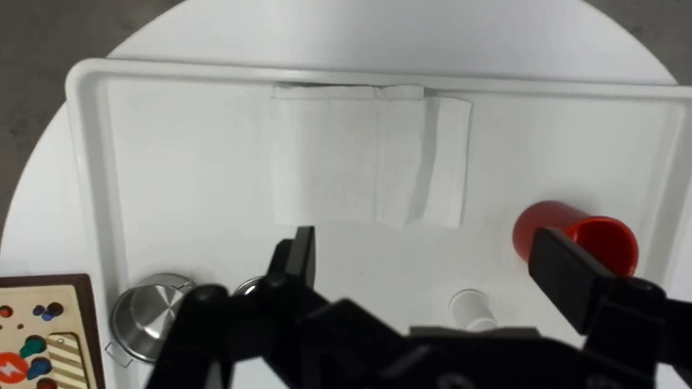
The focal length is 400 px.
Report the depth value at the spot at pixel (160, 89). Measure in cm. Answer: 39.6 centimetres
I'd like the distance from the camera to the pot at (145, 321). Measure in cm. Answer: 45.5 centimetres
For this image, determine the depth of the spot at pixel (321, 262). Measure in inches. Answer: 17.9 inches
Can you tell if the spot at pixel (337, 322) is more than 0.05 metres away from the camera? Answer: yes
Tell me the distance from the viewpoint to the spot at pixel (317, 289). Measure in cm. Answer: 46.2 centimetres
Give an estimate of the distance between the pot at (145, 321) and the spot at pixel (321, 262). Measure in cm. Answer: 21.3 centimetres
